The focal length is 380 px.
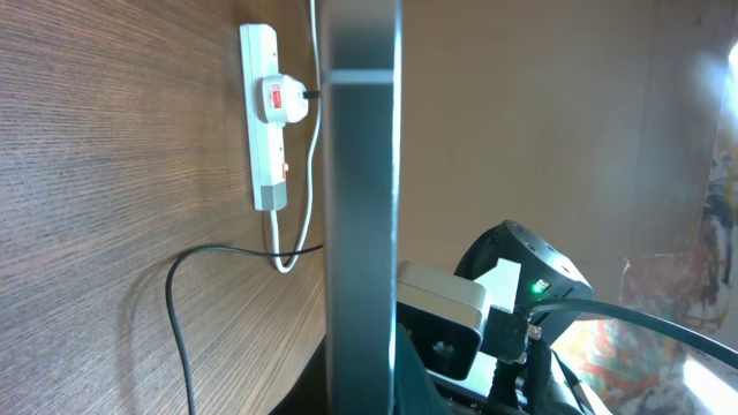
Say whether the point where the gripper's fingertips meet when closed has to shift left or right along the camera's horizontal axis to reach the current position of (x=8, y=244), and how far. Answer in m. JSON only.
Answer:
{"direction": "left", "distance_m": 0.163}

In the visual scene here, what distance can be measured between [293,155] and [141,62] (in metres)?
0.316

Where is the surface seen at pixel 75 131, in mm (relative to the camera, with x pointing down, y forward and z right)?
(-42, 201, -160)

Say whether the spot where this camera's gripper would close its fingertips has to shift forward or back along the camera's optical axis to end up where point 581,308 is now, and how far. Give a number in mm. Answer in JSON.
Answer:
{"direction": "forward", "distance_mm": 118}

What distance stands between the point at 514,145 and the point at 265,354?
2.072 ft

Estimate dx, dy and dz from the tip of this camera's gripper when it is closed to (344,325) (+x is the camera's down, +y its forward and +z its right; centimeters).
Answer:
(-1.7, -4.1, -0.3)

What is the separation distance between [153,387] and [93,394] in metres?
0.054

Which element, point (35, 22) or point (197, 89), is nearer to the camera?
point (35, 22)

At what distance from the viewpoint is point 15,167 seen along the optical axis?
17.1 cm

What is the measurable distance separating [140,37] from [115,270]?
0.155m

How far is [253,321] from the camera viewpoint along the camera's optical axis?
42.6cm

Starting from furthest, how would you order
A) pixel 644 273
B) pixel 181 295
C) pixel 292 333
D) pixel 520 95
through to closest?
1. pixel 644 273
2. pixel 520 95
3. pixel 292 333
4. pixel 181 295

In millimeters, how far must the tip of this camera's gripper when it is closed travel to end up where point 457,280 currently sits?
71

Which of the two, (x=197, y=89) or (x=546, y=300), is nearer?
(x=546, y=300)

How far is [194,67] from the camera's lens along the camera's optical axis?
12.27 inches

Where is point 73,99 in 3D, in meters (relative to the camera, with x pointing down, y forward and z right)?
(-0.059, 0.200, -0.160)

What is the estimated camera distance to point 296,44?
584 mm

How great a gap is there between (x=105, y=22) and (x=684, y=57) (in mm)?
954

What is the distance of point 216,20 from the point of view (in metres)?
0.345

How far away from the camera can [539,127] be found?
2.560ft

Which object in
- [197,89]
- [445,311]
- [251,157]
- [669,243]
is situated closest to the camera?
[445,311]

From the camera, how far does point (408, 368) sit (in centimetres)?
6.8

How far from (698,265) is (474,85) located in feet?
8.134

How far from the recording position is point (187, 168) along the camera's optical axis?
0.991 feet

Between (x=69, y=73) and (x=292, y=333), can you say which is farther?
(x=292, y=333)

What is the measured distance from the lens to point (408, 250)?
2.827 ft

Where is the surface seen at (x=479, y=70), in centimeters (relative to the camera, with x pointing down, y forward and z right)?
(-28.2, 76.2, 22.3)
